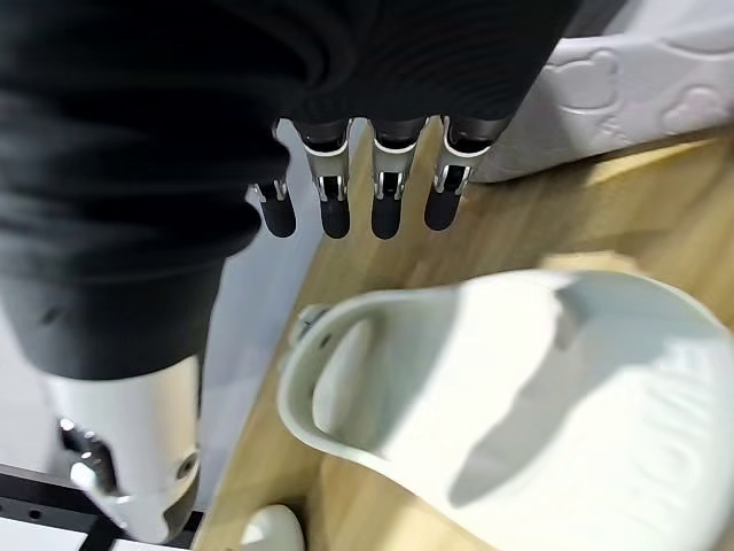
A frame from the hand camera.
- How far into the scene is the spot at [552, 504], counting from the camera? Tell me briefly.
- Along the camera's viewing axis, the spot at [552, 504] is 11.6 cm out.
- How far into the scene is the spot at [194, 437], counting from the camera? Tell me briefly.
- Along the camera's viewing axis, the spot at [194, 437] is 7.8 cm out.
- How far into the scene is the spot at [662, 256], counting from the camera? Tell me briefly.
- Along the camera's viewing axis, the spot at [662, 256] is 14.2 cm out.
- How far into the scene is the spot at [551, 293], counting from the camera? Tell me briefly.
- Along the camera's viewing axis, the spot at [551, 293] is 12.8 cm out.
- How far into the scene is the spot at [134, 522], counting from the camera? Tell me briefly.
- Along the camera's viewing axis, the spot at [134, 522] is 7.8 cm out.
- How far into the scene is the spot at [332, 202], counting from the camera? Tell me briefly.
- Along the camera's viewing axis, the spot at [332, 202] is 15.3 cm out.
